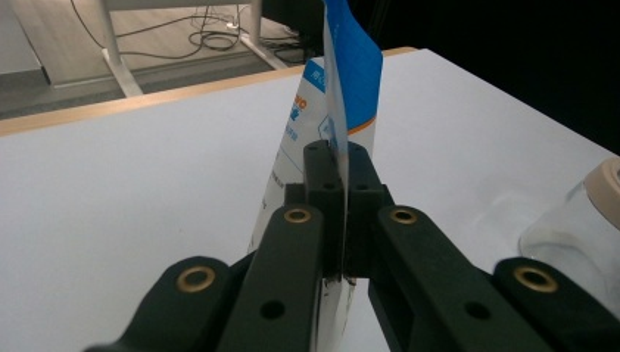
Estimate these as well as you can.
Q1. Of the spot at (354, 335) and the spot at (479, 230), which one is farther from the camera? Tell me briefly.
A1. Looks like the spot at (479, 230).

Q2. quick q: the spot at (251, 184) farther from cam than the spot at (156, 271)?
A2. Yes.

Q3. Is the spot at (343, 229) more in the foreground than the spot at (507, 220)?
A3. Yes.

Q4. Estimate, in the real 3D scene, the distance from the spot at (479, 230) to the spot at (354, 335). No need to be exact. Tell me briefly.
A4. Roughly 158 millimetres.

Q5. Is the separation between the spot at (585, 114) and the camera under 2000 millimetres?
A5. Yes.

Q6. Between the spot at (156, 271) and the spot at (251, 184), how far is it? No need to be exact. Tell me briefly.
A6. About 99 millimetres.

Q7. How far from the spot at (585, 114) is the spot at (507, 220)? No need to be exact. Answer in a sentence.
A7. I get 747 millimetres.

